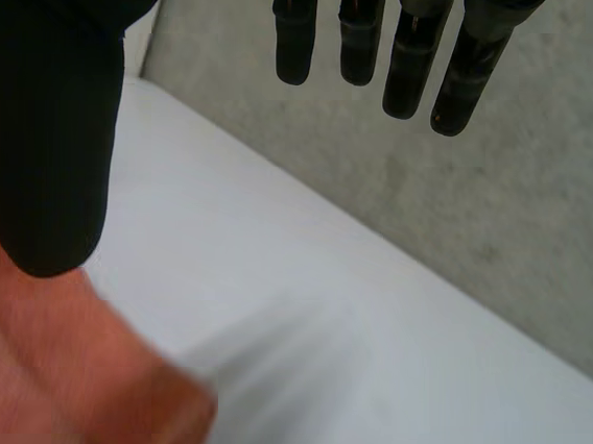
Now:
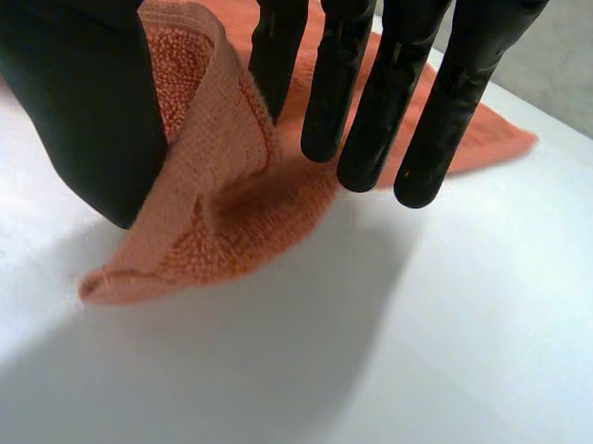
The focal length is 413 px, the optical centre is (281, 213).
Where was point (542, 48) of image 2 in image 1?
[584, 321]
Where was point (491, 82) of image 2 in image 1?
[535, 342]
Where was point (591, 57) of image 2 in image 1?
out of view
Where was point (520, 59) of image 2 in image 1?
[563, 327]
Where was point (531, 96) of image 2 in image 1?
[578, 362]
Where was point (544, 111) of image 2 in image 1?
out of view
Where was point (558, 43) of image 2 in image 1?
out of view
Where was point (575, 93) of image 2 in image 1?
out of view
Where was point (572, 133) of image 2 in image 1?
out of view
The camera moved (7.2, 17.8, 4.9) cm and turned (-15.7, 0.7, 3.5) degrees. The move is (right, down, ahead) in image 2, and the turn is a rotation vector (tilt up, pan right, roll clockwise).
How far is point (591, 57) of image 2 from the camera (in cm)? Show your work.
Match in image 1: out of view, so can't triangulate
Depth ≈ 50.0 cm
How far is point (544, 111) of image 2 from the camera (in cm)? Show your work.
Match in image 1: out of view, so can't triangulate
Depth ≈ 54.5 cm
